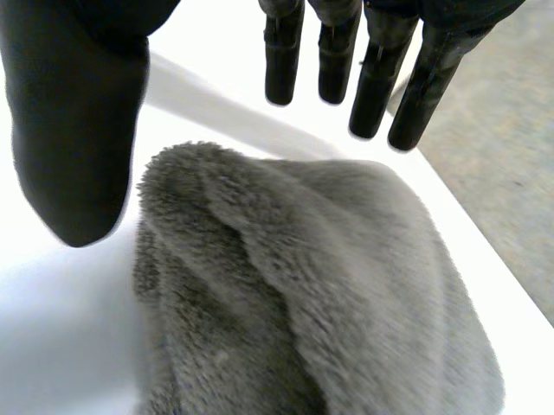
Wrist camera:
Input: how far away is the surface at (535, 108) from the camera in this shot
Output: Estimated at 23.8 in.
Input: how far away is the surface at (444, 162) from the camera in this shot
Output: Estimated at 28.3 in.
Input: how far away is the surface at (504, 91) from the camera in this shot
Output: Estimated at 25.5 in.
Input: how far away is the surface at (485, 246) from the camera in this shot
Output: Estimated at 23.3 in.
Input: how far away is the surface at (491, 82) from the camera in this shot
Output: Estimated at 26.4 in.
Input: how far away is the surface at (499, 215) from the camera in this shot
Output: Estimated at 24.4 in.
